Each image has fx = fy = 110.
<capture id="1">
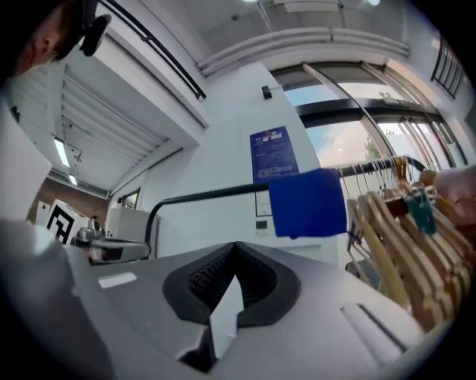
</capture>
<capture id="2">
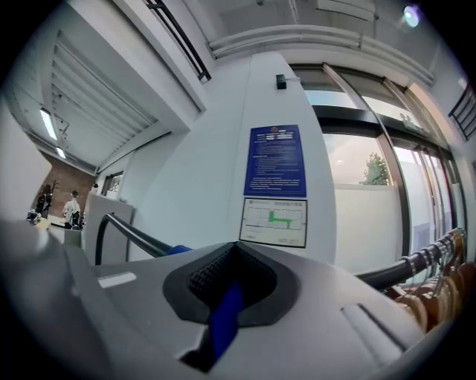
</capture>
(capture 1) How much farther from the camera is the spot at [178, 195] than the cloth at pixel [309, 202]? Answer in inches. approximately 35.1 inches
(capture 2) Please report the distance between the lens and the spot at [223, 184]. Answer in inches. approximately 25.0 inches
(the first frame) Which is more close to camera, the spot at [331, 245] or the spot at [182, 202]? the spot at [182, 202]
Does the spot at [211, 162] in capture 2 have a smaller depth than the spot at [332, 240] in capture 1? no
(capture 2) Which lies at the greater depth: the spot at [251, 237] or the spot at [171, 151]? the spot at [171, 151]
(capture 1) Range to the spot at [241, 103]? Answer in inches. approximately 45.1 inches
